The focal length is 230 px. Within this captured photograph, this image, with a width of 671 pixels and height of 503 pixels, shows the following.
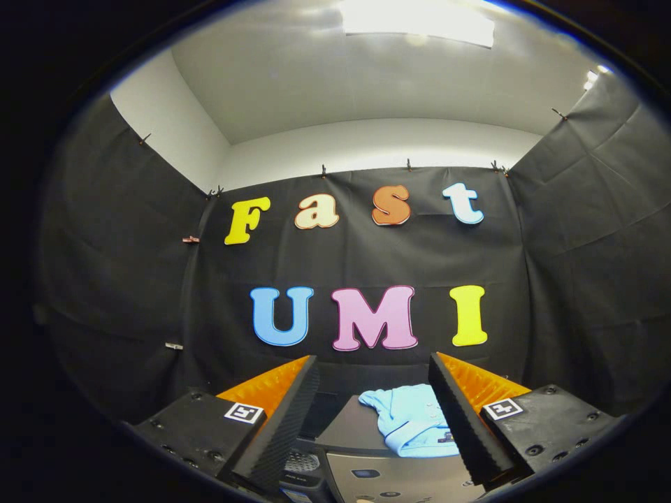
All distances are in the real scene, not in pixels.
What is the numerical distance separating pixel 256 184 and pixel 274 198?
0.24 m

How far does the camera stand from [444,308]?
84.4 centimetres

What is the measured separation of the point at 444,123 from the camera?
1818 millimetres

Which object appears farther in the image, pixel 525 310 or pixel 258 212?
pixel 258 212

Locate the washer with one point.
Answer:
[395, 475]

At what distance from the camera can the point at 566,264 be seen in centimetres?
57.4

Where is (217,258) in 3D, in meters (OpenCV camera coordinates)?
(-0.686, 0.040, 1.202)

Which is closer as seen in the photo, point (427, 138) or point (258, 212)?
point (258, 212)

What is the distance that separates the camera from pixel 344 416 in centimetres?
35.5

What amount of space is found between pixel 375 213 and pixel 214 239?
964mm

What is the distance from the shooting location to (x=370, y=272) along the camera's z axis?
0.99 metres

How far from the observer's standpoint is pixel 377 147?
1745 millimetres

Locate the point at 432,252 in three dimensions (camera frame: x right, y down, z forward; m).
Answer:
(0.432, 0.003, 0.963)

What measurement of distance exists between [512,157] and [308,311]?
2.22 meters

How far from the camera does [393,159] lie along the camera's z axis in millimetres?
1642

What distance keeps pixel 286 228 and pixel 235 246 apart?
33.0cm

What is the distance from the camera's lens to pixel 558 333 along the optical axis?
0.53 meters

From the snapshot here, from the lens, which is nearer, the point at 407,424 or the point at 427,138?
the point at 407,424
